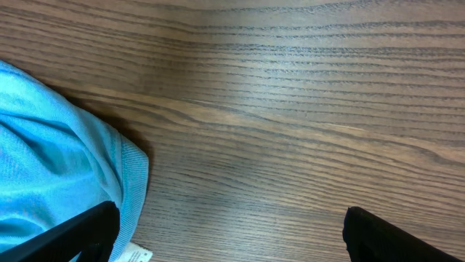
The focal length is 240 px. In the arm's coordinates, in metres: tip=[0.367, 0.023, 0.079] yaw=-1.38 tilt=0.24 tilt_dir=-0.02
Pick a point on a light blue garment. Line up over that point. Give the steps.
Light blue garment: at (73, 166)
Going straight down, the gripper lands at: (225, 151)
Offset right in the picture ≈ -0.111 m
Offset up in the picture ≈ -0.008 m
Picture right, in the arm's axes = (cos(yaw), sin(yaw)) = (cos(-1.38), sin(-1.38)) = (0.190, -0.982)
Picture up, in the arm's axes = (-sin(yaw), cos(yaw)) = (0.982, 0.190)
Move = offset right * picture right + offset up * picture up = -0.111 * (0.190, -0.982) + (-0.008) * (0.982, 0.190) = (-0.029, 0.107) m
New position = tip + move = (0.367, 0.023) + (-0.029, 0.107) = (0.338, 0.130) m
Length of the move = sqrt((-0.029)^2 + 0.107^2) = 0.111 m
Lined up already (within 0.02 m)? 0.111 >= 0.02, so no
